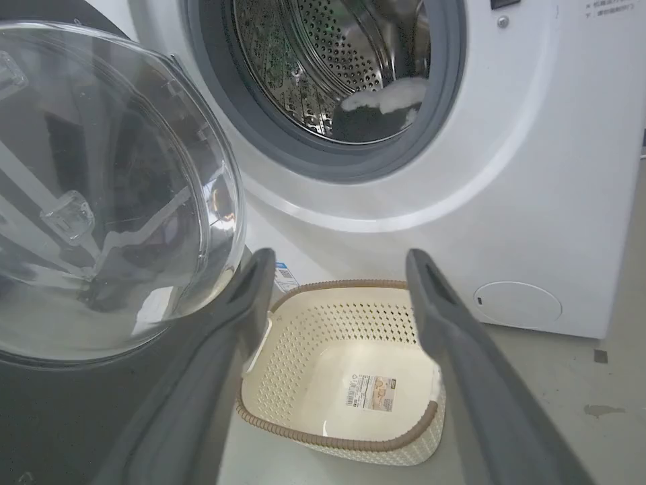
Operator: How far is the spot at (294, 90) to the spot at (336, 382) (inches)? Return JSON.
Robot: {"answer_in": 20.8}
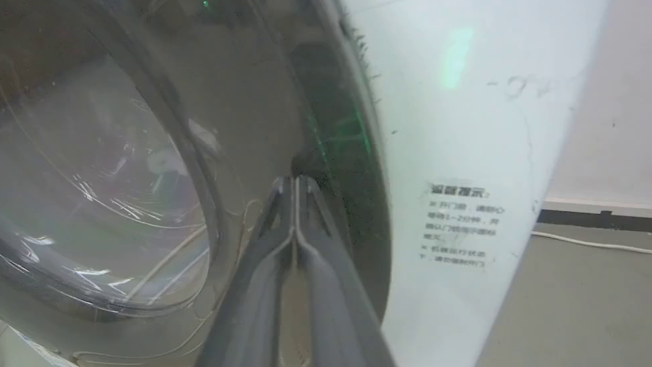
Operator: How far is the spot at (363, 221) to the spot at (34, 258) (inches)? Return JSON.
Robot: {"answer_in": 13.7}
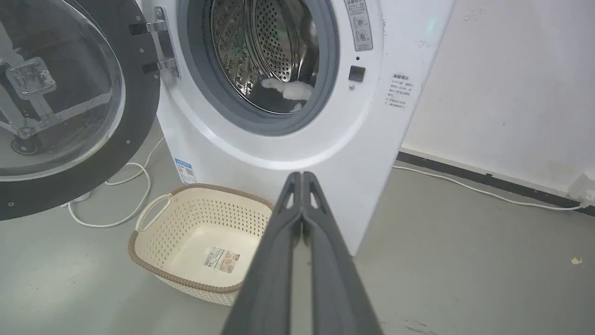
Operator: How far is the spot at (462, 43) to the spot at (166, 96) (inches)? Return JSON.
Robot: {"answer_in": 33.8}
